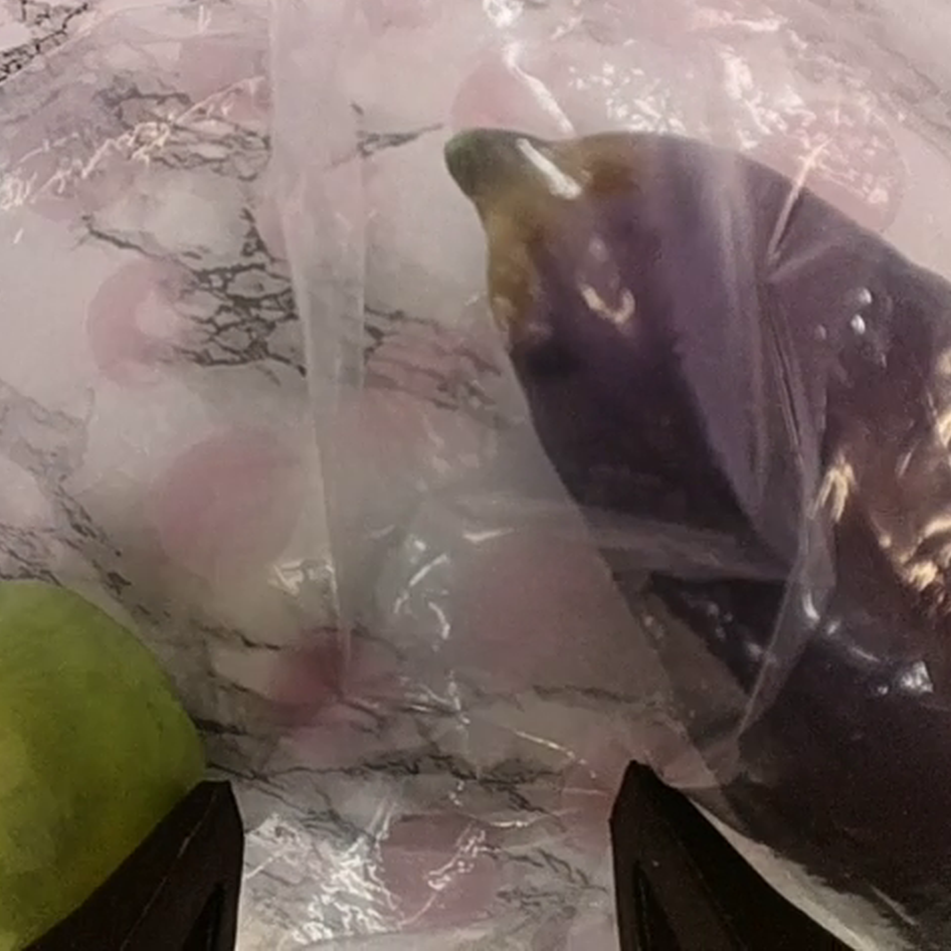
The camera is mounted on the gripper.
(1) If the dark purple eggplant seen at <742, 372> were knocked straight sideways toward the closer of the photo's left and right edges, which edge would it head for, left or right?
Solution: right
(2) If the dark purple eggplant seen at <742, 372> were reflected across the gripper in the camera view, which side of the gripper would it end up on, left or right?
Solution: left
